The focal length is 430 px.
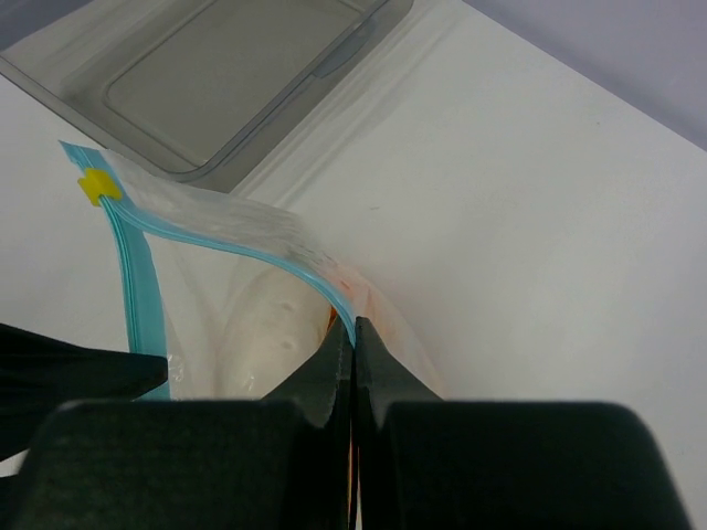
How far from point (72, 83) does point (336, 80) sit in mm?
295

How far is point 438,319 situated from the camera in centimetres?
39.2

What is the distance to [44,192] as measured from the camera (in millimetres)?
435

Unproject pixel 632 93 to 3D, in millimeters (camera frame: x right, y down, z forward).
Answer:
(316, -203, 493)

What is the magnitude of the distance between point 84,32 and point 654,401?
2.325 feet

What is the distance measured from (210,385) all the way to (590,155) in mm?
447

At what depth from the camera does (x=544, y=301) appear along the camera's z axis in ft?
1.313

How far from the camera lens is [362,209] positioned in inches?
17.11

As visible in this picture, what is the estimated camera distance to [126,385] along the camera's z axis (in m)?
0.143

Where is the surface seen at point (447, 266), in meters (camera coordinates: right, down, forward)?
(0.086, -0.003, 0.412)

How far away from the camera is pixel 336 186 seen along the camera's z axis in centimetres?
44.5

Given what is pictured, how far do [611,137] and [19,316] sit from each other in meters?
0.623

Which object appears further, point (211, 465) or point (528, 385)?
point (528, 385)

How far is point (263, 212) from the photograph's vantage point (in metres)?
0.424

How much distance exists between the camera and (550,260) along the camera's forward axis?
41.7cm

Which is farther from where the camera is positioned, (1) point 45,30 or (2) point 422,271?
(1) point 45,30
